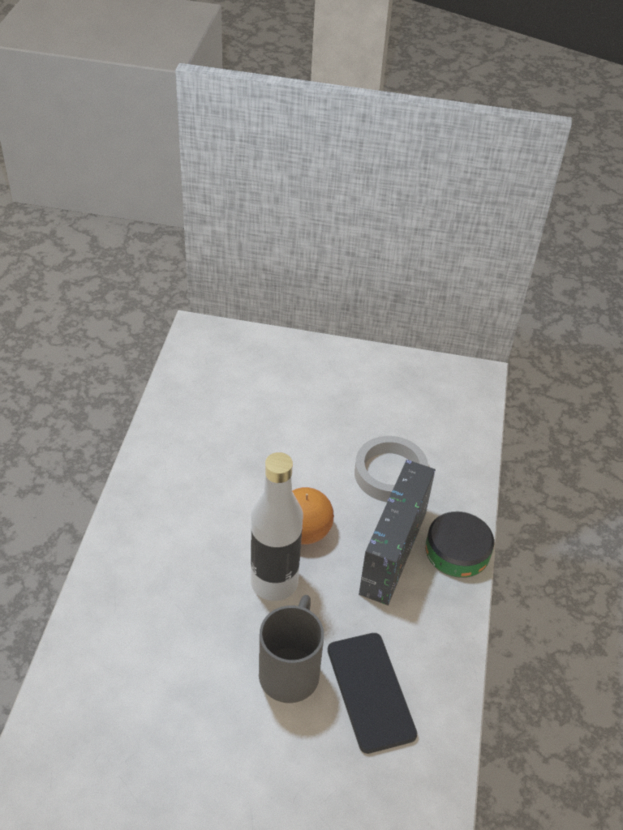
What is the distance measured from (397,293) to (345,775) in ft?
2.578

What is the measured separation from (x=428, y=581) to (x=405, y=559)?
43 mm

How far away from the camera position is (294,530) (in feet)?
3.772

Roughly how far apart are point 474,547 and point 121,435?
4.600 ft

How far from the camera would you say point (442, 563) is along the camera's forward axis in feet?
4.159

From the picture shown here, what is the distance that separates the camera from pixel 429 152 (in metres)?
1.416

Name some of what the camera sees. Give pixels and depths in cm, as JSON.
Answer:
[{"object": "bottle", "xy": [276, 532], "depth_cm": 114.1}, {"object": "mug", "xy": [290, 643], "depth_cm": 118.8}]

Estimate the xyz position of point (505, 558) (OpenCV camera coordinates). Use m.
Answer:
(0.444, 0.327, 2.299)

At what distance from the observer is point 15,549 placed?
2250mm

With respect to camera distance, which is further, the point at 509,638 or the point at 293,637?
the point at 509,638

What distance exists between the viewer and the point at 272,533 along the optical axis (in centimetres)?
114.2

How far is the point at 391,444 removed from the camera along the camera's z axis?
4.600 feet

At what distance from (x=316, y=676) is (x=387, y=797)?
0.491 feet

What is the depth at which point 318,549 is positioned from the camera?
1300mm

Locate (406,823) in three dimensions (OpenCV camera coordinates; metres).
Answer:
(0.100, 0.433, 1.067)

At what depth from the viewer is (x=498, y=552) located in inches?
90.89

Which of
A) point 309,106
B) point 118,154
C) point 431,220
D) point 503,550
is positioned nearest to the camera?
point 309,106
